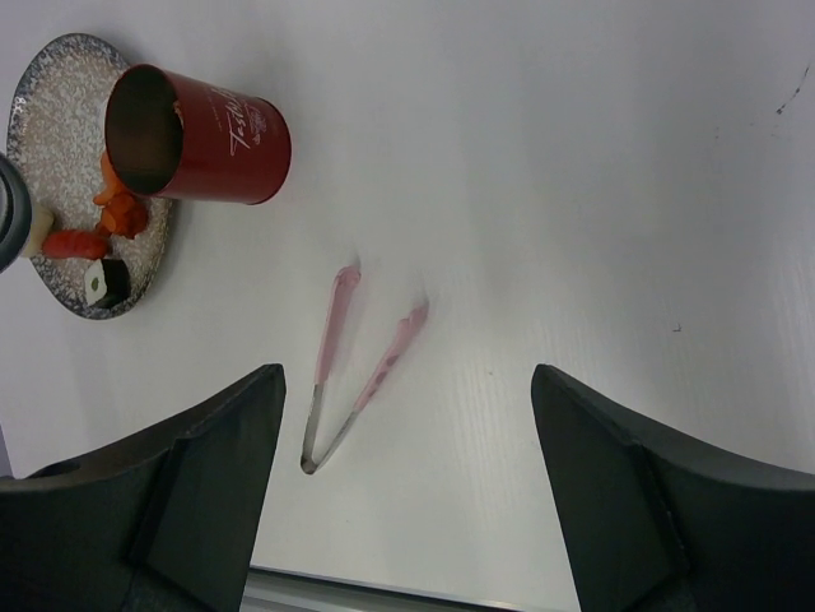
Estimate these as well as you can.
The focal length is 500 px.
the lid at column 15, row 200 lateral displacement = 0.22 m left
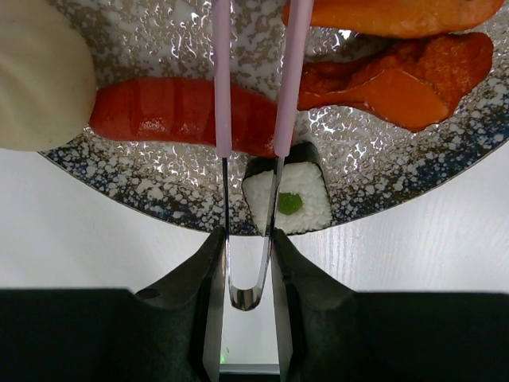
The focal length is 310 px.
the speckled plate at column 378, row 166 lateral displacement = 0.07 m right
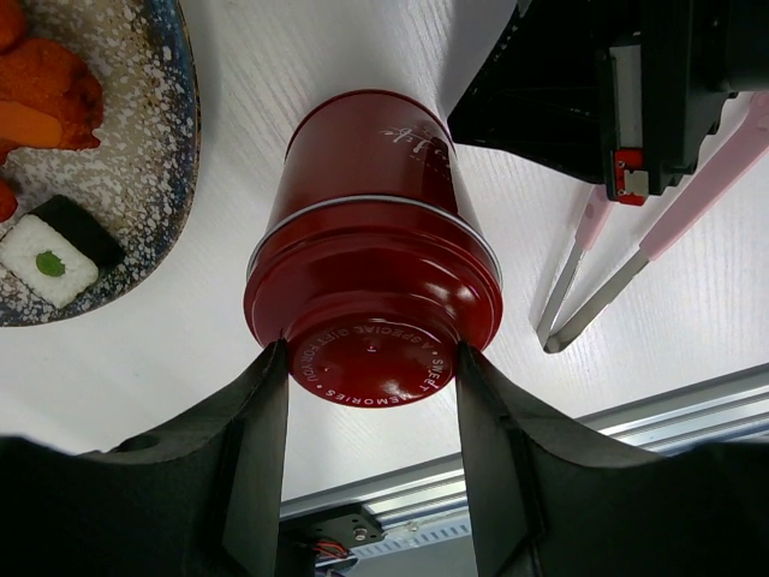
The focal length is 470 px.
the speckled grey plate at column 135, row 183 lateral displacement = 0.12 m left
